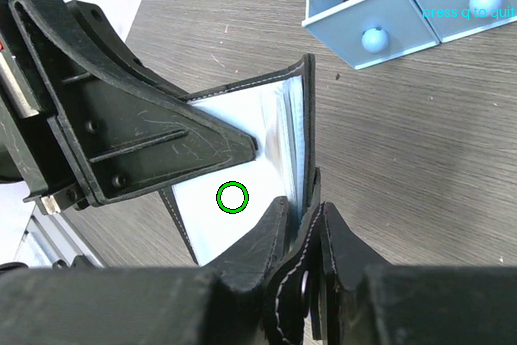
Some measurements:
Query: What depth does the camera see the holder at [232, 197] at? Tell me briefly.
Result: Close to 194 millimetres.
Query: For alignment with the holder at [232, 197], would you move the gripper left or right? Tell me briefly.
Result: That's left.
